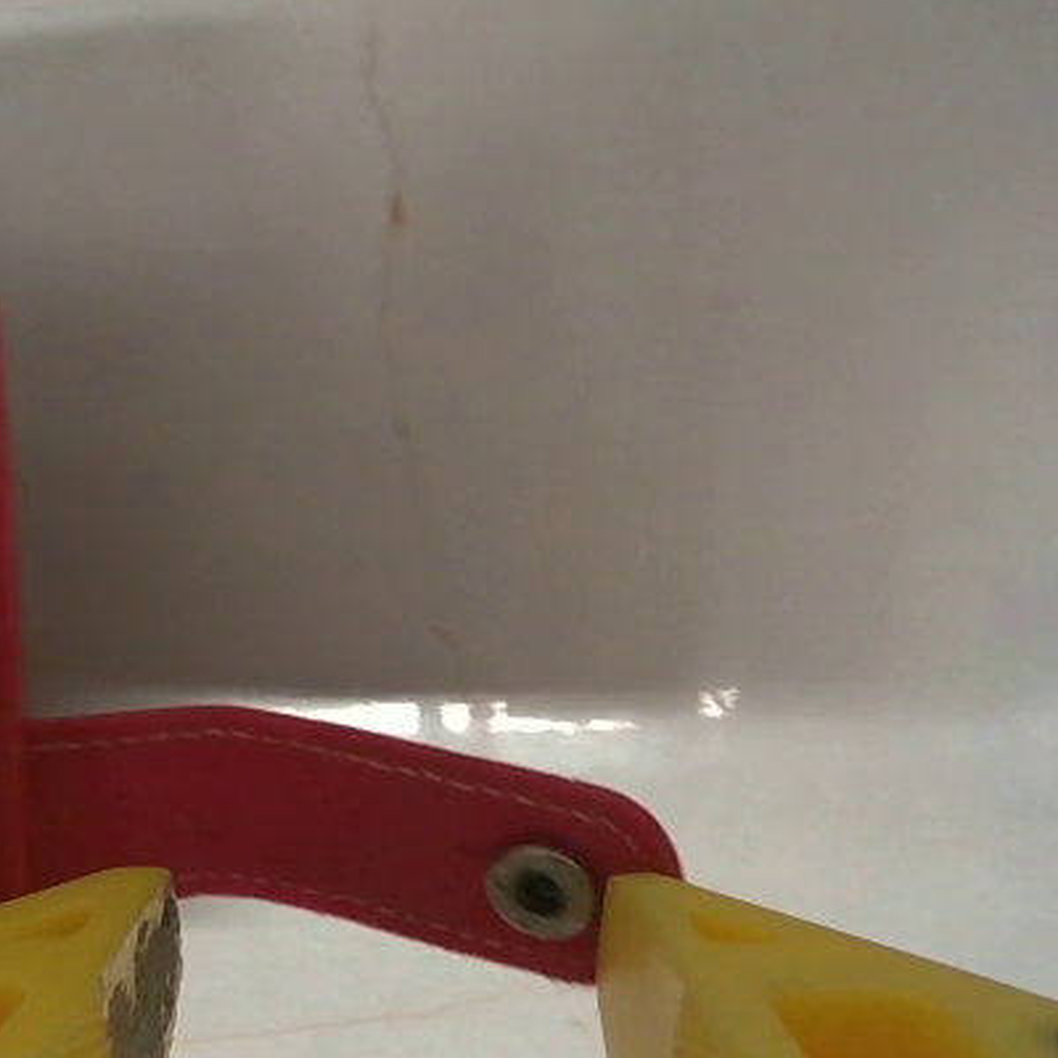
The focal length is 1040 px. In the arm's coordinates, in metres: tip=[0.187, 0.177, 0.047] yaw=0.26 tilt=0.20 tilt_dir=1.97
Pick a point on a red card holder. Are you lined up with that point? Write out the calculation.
Red card holder: pixel (318, 815)
Where the gripper would land: (393, 854)
Offset right in the image ≈ -0.007 m
Offset up in the image ≈ 0.003 m
Image right, in the arm's axes = (cos(yaw), sin(yaw)) = (cos(0.26), sin(0.26)) = (0.966, 0.257)
Image up, in the arm's axes = (-sin(yaw), cos(yaw)) = (-0.257, 0.966)
Move = offset right * image right + offset up * image up = -0.007 * (0.966, 0.257) + 0.003 * (-0.257, 0.966) = (-0.008, 0.001) m
Target = tip + move = (0.187, 0.177) + (-0.008, 0.001) = (0.179, 0.178) m
Length of the move = sqrt((-0.008)^2 + 0.001^2) = 0.008 m
Lined up (within 0.02 m)? 0.008 < 0.02, so yes
